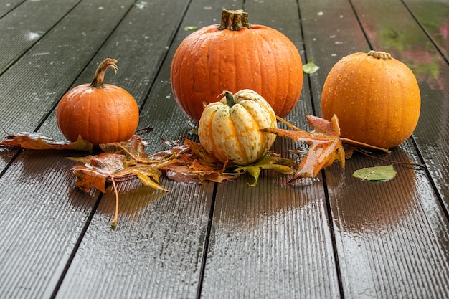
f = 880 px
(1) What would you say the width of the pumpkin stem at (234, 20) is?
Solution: Probably around 0.04 meters.
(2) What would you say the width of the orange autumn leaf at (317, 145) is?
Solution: Probably around 0.12 meters.
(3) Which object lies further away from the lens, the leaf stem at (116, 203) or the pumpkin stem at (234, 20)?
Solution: It would be the pumpkin stem.
